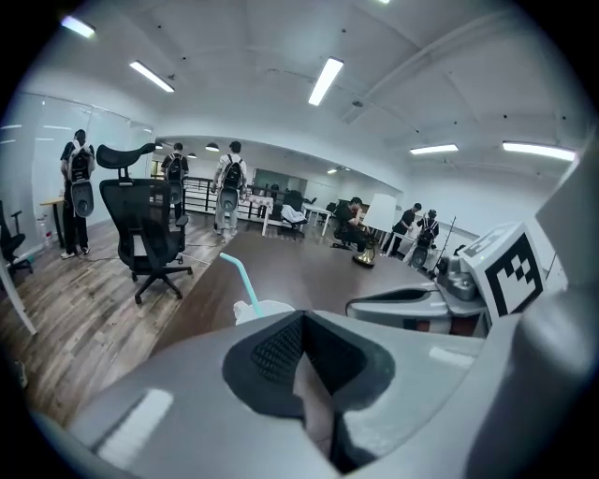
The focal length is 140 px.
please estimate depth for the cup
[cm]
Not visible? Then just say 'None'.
about 20 cm
